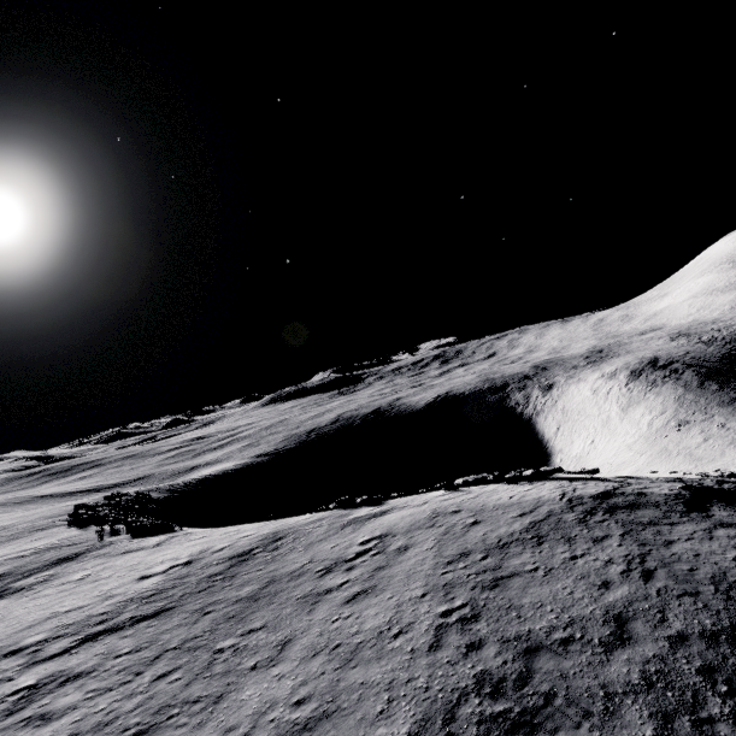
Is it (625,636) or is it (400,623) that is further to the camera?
(400,623)

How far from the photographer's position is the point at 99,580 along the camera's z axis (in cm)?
1883

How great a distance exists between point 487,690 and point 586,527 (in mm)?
7496

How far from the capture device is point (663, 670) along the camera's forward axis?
7.35m

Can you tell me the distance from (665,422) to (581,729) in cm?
6377

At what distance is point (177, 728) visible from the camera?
335 inches

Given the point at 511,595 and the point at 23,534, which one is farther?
the point at 23,534

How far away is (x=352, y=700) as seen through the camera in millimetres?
8091

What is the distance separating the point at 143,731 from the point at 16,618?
43.0ft

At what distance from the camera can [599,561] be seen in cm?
1096

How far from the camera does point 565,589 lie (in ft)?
33.0

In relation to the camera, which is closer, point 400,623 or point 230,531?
point 400,623

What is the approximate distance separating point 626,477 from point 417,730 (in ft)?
54.8

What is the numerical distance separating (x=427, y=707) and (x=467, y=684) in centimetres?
96

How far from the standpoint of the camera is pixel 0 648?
14.3 m

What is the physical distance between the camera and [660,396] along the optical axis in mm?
61433

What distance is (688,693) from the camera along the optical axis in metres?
6.83

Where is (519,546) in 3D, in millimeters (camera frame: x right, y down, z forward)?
(5019, 5921, 12637)

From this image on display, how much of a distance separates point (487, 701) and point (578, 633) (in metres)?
2.75

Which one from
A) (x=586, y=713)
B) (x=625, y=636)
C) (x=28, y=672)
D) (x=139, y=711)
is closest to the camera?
(x=586, y=713)

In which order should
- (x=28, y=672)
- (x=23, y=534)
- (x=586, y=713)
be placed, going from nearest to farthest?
1. (x=586, y=713)
2. (x=28, y=672)
3. (x=23, y=534)

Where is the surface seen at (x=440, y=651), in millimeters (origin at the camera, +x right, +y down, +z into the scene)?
(1673, 6538, 8857)

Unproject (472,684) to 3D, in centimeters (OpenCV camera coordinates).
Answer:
(214, 647, 782)
